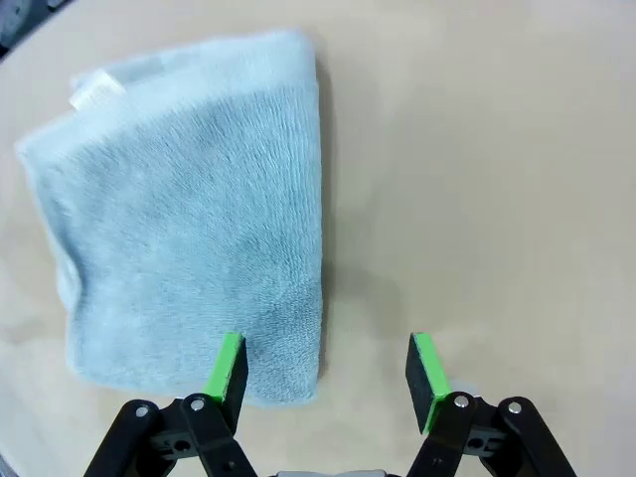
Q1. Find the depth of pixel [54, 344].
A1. 0.250 m

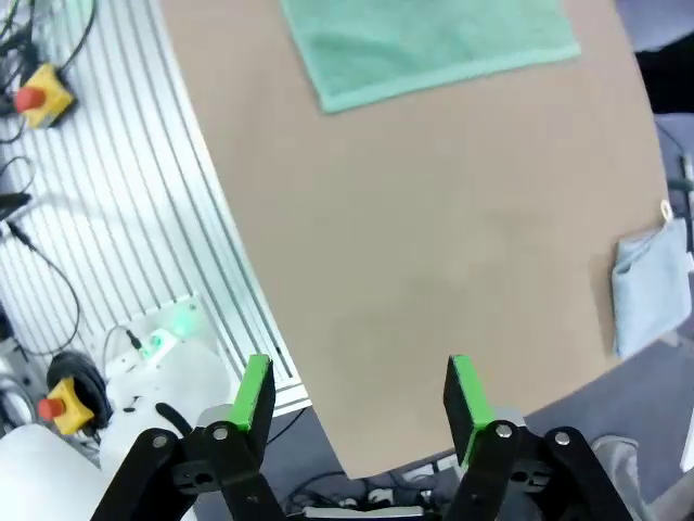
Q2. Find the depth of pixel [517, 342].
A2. 0.471 m

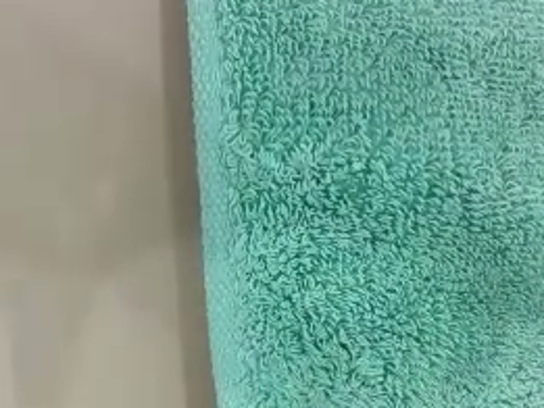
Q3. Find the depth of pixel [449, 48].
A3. 0.145 m

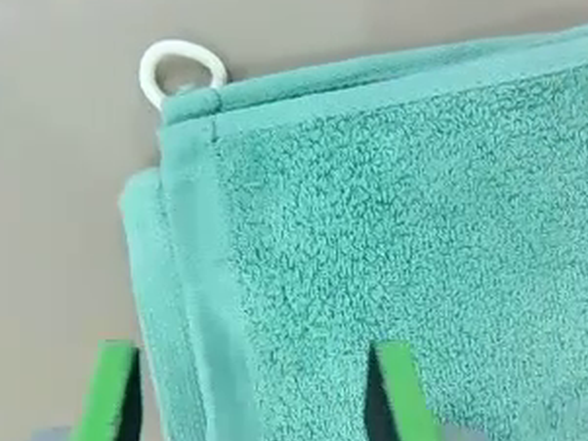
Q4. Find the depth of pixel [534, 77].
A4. 0.191 m

